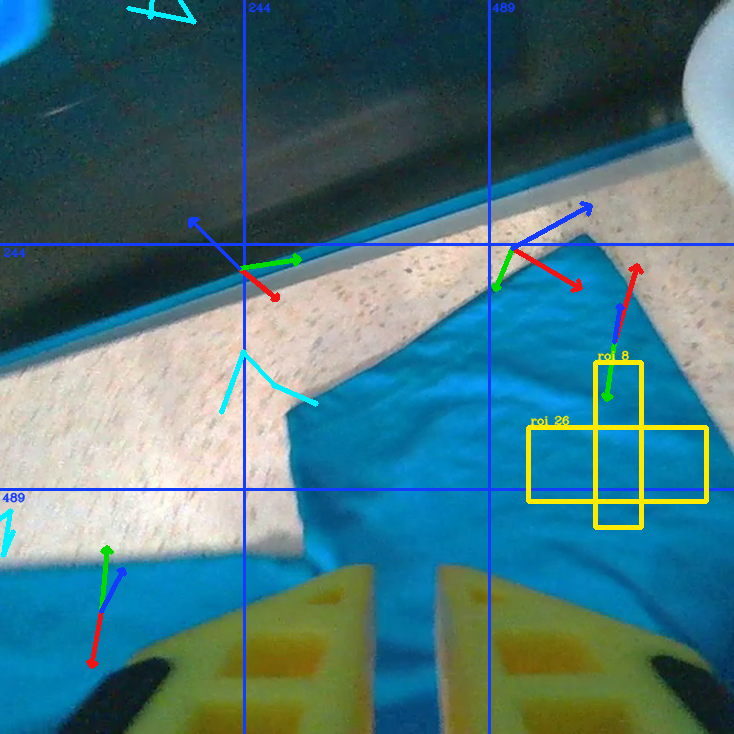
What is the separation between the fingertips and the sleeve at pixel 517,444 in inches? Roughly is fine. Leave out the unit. 6
